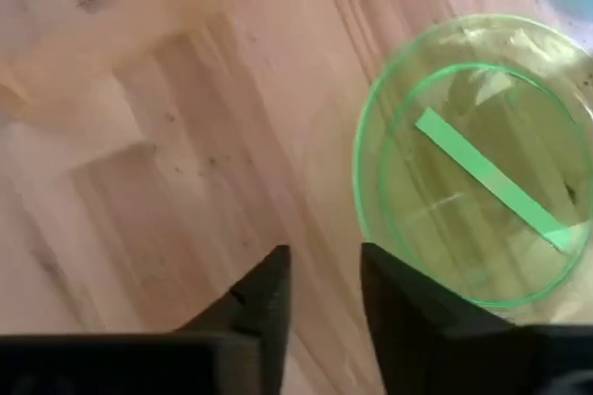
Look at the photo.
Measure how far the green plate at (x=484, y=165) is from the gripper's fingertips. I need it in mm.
~116 mm
